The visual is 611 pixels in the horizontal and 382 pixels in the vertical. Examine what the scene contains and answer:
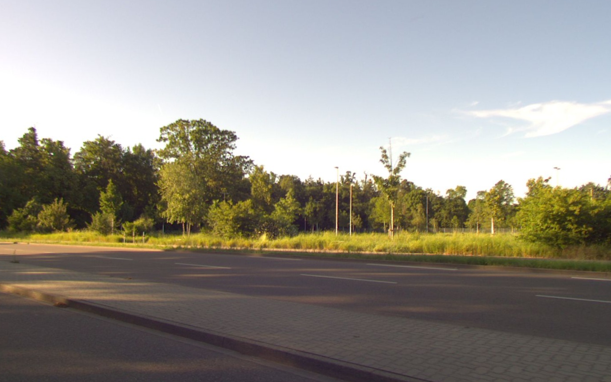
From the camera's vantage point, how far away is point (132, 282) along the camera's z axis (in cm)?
970

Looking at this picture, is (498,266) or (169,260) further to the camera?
(169,260)

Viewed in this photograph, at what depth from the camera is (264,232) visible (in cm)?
3035

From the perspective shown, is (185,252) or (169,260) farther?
(185,252)

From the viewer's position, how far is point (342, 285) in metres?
9.93

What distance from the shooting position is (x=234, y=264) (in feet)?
49.3

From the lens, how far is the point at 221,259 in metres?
17.6

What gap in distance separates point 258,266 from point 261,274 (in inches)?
78.5

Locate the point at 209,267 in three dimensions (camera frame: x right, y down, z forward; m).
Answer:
(-3.21, 2.44, 14.44)

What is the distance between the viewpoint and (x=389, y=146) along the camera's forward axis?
2666cm

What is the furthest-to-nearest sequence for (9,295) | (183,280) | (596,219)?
(596,219) → (183,280) → (9,295)

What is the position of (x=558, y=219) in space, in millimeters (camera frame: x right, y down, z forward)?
(10641, 1174, 19335)

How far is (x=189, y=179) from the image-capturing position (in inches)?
1353

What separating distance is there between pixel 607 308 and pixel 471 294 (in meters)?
2.18

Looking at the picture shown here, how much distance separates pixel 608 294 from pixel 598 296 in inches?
17.1

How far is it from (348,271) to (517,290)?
4.74 m

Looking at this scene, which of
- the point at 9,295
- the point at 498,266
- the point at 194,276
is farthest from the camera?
the point at 498,266

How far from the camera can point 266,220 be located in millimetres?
30934

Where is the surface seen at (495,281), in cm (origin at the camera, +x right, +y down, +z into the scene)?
(431, 200, 1029)

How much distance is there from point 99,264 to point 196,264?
3.95m

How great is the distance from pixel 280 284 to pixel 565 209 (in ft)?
48.2

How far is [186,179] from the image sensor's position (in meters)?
34.5
